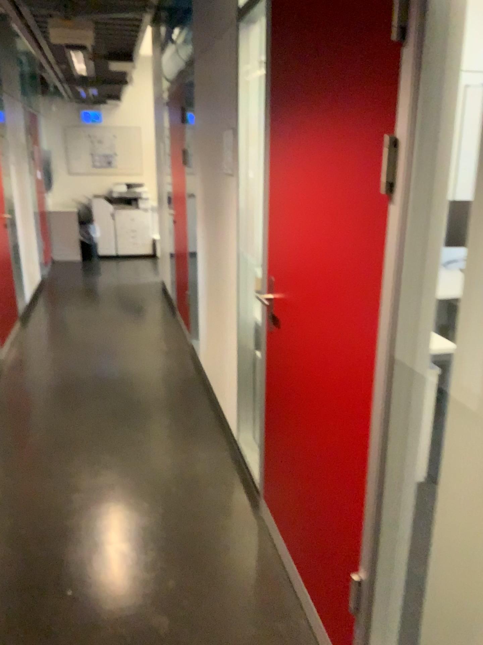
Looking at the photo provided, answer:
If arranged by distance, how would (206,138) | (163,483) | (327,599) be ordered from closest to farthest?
1. (327,599)
2. (163,483)
3. (206,138)

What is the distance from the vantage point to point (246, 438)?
2936 millimetres

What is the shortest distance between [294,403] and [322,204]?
0.76 metres

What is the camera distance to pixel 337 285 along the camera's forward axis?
1544 millimetres

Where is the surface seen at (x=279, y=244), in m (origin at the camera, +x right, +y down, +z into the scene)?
(0.15, -0.27, 2.04)

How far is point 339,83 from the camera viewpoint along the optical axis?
4.68ft

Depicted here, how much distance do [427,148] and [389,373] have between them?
51 cm

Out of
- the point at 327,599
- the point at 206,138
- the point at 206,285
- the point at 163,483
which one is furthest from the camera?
the point at 206,285

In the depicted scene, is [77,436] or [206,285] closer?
[77,436]

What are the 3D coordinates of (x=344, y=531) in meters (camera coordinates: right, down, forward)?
(0.31, 0.64, 1.61)

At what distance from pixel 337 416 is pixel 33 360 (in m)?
3.48

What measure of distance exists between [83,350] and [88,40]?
249 cm

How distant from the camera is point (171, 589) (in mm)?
2076

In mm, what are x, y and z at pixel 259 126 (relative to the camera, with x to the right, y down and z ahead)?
(85, -864, 2469)

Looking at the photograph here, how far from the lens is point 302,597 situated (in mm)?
2020

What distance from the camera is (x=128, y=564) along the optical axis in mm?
2209

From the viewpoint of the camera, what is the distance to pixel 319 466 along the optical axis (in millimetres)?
1762

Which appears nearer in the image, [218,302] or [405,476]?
[405,476]

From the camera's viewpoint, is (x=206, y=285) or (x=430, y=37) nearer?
(x=430, y=37)

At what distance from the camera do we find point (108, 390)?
388 cm

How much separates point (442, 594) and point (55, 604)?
4.69ft

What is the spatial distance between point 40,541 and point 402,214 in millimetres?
2090

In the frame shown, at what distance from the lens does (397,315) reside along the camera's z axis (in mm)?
1218
